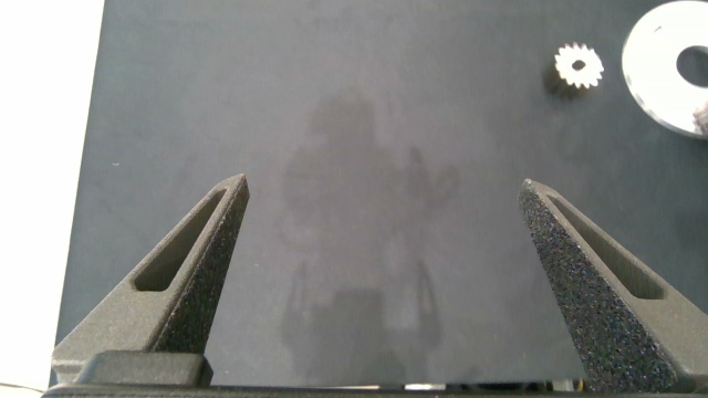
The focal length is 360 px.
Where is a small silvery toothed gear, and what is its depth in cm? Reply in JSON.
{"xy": [576, 70], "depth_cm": 32.8}
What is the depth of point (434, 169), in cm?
33.0
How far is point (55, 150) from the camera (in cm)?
33.6
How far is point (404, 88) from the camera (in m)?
0.347
